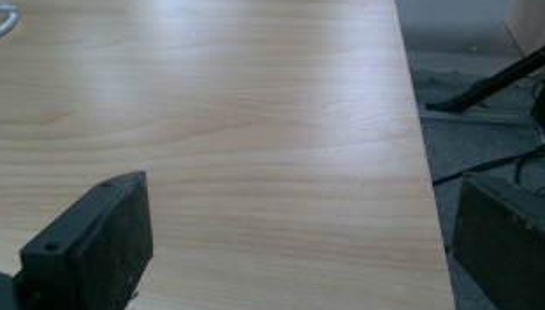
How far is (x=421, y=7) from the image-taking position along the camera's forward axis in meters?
2.142

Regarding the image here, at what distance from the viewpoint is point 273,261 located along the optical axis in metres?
0.147

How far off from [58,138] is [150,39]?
125 mm

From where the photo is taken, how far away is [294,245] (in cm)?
15.3

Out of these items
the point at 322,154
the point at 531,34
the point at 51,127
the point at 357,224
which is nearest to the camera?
the point at 357,224

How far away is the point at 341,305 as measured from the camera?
13.3 cm

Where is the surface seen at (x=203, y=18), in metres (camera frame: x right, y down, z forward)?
(-0.059, -0.116, 0.331)

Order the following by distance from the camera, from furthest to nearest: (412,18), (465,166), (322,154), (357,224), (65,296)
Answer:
(412,18), (465,166), (322,154), (357,224), (65,296)

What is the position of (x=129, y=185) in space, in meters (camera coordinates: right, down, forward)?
(-0.033, 0.007, 0.088)

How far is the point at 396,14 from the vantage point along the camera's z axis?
322mm

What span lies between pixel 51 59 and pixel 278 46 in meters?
0.168

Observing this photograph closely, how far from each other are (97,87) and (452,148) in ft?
4.054

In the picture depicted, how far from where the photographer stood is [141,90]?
0.805 ft

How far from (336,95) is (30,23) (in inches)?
11.08

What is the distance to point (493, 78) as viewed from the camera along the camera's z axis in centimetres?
129.3

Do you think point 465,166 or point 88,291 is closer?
point 88,291

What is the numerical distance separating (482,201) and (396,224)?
3.06 inches

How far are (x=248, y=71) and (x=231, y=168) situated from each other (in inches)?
3.78

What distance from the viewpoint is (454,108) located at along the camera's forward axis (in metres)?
1.397

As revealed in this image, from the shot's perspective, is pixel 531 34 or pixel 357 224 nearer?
pixel 357 224

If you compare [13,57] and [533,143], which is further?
[533,143]

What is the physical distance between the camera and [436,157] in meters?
1.235

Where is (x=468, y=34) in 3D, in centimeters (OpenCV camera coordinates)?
(94.8, -58.1, 186.8)
